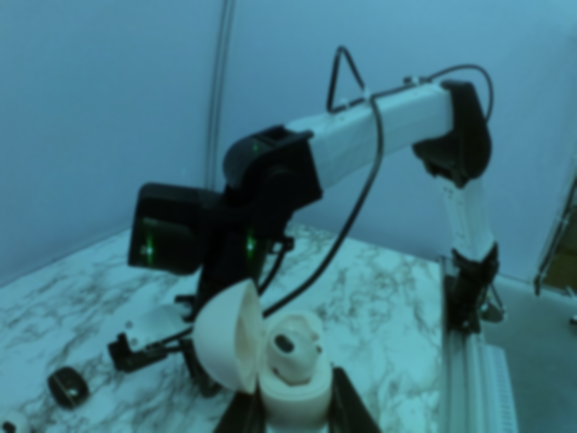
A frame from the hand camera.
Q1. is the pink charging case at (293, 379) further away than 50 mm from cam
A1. Yes

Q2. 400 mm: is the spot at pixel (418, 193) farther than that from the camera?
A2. Yes

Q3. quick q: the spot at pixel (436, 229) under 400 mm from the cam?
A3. No

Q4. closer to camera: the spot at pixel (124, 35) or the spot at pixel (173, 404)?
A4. The spot at pixel (173, 404)

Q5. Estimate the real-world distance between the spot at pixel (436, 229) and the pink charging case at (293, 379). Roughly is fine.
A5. ~753 mm

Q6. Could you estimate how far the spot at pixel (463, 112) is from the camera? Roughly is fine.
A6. ~281 mm

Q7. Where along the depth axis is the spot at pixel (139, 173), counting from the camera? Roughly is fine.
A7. ~690 mm

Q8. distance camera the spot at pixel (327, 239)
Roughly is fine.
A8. ~753 mm

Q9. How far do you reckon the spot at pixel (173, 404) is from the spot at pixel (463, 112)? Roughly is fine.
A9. ~457 mm

